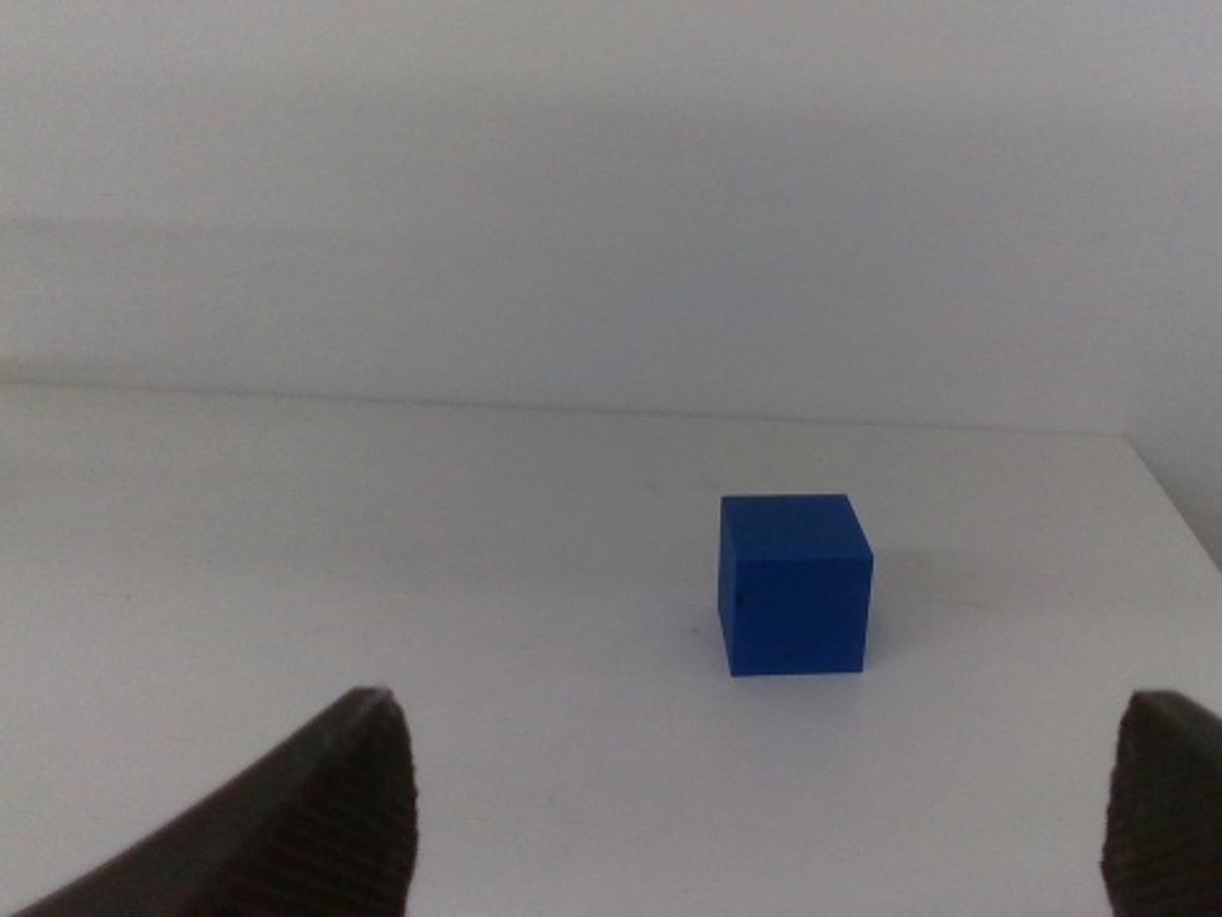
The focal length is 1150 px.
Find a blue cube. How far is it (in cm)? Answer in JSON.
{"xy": [795, 584], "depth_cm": 41.3}
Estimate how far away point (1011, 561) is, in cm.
51.8
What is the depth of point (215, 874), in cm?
8.1
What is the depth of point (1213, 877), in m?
0.097
